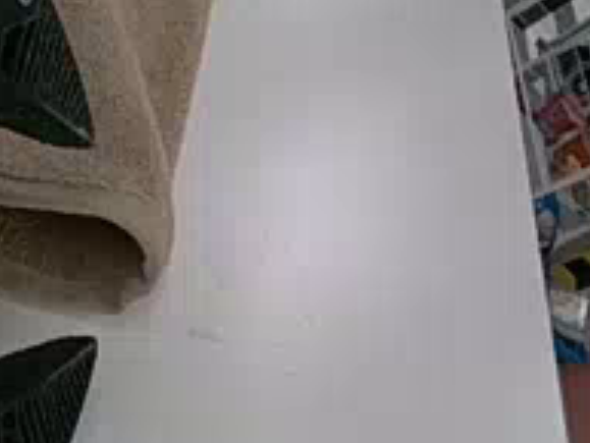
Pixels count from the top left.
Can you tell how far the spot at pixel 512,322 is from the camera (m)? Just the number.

0.49

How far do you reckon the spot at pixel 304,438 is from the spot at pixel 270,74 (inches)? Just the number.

9

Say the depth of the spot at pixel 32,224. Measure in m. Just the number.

0.26

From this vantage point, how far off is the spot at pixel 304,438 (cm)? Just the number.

32

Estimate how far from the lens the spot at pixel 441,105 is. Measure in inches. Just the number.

22

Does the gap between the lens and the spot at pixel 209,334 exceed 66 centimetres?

no

